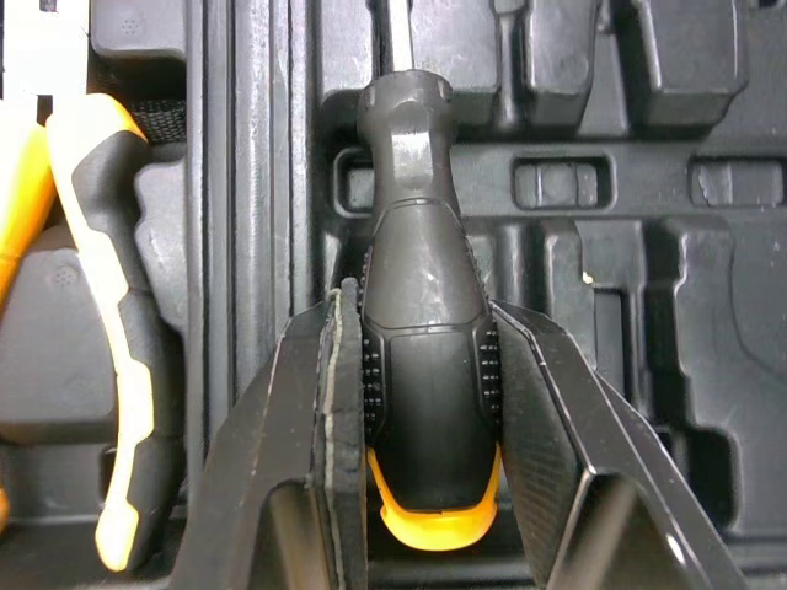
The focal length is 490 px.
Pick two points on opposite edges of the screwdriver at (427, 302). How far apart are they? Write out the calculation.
True size ≈ 9.1 cm
Edge pixels: (417, 70), (439, 549)
Apparent size = √((439 − 417)² + (549 − 70)²) = 480 px
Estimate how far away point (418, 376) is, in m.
0.08
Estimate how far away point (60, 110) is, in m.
0.11
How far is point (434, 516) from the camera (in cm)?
7.9
